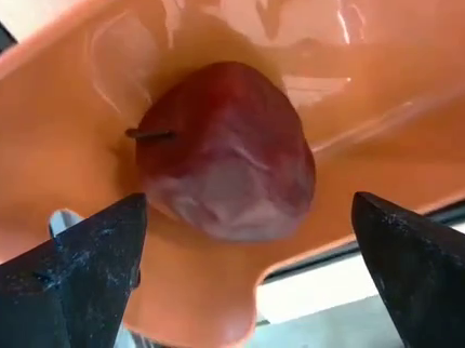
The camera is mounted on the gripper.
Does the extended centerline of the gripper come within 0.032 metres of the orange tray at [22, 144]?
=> no
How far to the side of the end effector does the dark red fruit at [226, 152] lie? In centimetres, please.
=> left by 1 centimetre
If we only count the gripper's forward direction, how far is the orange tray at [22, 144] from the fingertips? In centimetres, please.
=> 1 centimetre
